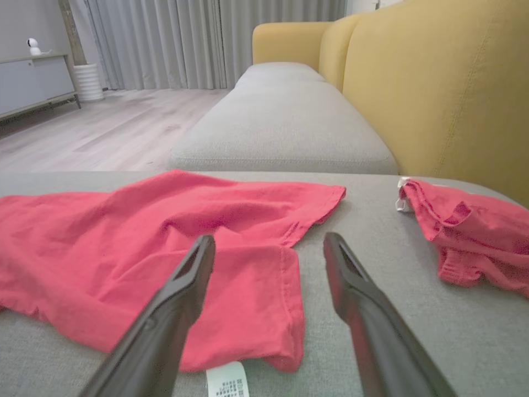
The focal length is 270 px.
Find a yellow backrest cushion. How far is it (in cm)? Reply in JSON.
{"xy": [481, 76], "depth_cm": 44.9}
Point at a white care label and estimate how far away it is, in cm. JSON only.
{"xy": [227, 378], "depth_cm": 17.5}
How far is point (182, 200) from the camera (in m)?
0.29
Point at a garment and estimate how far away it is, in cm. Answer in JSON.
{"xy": [65, 257], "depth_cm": 24.7}
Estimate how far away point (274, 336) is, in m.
0.17
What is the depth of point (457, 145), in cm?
51.9
